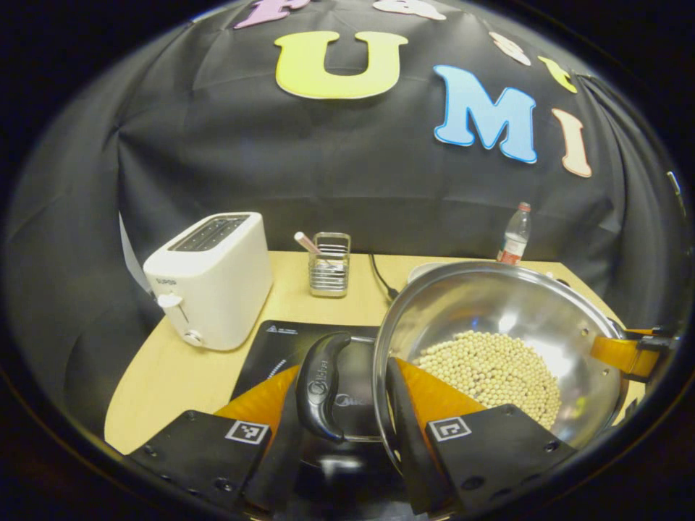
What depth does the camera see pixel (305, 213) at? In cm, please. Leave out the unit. 58
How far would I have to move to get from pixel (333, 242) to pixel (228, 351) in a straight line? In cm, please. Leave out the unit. 33
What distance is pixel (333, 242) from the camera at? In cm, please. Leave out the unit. 51
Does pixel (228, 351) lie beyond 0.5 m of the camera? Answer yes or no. no
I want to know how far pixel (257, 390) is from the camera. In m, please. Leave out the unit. 0.10
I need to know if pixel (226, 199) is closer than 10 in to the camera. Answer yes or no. no
